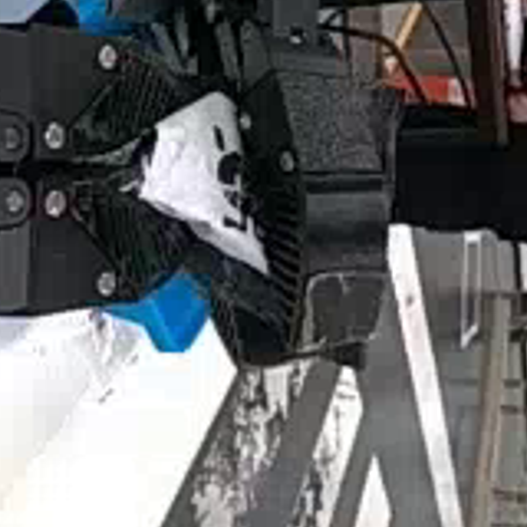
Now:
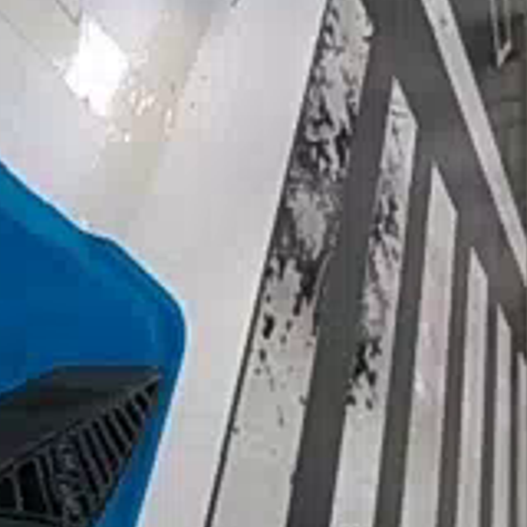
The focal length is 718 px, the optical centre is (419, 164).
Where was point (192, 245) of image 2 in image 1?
out of view
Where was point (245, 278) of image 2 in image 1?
out of view
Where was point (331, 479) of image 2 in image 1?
out of view
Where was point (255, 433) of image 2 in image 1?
out of view
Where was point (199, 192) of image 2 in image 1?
out of view
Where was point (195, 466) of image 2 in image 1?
out of view
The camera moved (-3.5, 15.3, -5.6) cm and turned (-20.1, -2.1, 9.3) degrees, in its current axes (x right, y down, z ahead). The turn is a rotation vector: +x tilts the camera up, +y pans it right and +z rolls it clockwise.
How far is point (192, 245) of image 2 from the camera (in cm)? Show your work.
Match in image 1: out of view, so can't triangulate
Estimated depth ≈ 51.5 cm
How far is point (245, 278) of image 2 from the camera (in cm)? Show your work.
Match in image 1: out of view, so can't triangulate
Estimated depth ≈ 57.8 cm
